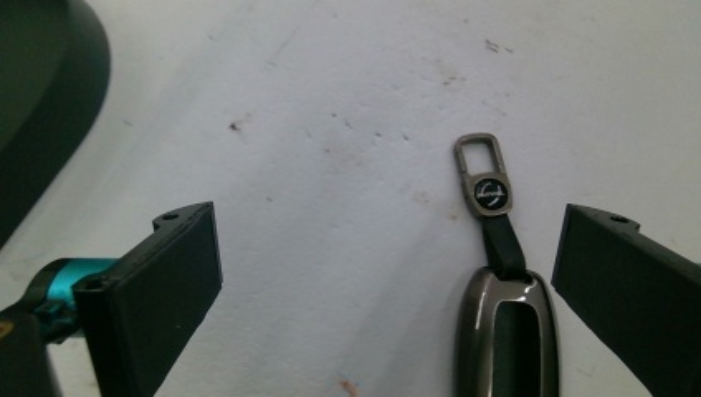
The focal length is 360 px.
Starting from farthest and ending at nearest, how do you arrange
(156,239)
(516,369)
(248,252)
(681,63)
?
(681,63)
(248,252)
(516,369)
(156,239)

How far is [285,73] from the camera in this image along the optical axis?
0.194 meters

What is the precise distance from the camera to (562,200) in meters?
0.174

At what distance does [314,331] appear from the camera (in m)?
0.160

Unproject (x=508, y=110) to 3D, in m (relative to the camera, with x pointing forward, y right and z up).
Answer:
(0.187, 0.082, 0.046)

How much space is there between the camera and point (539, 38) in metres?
0.198

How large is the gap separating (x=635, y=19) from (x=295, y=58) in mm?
193

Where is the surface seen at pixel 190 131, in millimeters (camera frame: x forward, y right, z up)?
(186, -83, 35)

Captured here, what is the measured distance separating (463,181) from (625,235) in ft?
0.331

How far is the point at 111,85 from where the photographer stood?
194 mm

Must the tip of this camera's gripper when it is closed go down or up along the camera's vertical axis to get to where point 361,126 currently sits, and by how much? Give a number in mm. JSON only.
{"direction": "up", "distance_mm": 45}

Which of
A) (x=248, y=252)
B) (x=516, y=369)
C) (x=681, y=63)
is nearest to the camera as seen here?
(x=516, y=369)

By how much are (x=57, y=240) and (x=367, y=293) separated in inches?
5.97

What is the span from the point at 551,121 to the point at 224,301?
0.607 ft

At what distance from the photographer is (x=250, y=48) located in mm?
199

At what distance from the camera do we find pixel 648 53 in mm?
195

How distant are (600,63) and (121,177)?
10.23 inches

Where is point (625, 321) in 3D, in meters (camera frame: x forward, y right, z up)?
(0.075, 0.058, -0.026)

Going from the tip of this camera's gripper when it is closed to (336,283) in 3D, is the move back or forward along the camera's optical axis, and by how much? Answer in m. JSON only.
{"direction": "forward", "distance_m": 0.052}

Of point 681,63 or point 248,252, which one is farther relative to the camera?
point 681,63

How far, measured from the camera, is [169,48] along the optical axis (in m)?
0.200

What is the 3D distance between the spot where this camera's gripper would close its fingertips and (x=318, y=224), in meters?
0.064

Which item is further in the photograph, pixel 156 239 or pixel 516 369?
pixel 516 369

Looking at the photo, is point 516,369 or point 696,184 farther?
point 696,184

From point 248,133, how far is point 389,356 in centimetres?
12.8

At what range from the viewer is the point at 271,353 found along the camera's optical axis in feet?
0.518

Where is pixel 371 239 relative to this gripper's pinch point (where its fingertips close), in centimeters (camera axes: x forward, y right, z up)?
(5.7, 0.0, -1.2)
